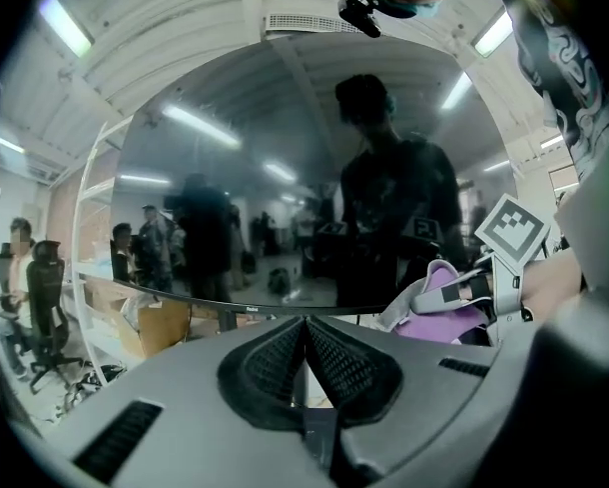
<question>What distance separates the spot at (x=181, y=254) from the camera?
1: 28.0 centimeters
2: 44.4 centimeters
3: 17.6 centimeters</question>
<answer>1: 28.0 centimeters</answer>
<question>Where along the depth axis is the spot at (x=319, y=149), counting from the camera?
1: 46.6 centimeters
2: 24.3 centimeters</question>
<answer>2: 24.3 centimeters</answer>
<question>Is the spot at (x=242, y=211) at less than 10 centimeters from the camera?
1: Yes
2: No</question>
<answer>2: No</answer>
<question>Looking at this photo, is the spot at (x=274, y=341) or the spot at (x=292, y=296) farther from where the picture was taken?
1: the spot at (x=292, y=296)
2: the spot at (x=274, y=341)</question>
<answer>1: the spot at (x=292, y=296)</answer>
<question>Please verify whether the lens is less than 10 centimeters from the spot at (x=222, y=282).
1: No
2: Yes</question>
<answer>1: No</answer>
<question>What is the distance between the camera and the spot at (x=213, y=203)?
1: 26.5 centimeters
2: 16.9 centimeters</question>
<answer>1: 26.5 centimeters</answer>
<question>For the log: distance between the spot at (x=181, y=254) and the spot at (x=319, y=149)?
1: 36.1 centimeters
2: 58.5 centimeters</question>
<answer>1: 36.1 centimeters</answer>
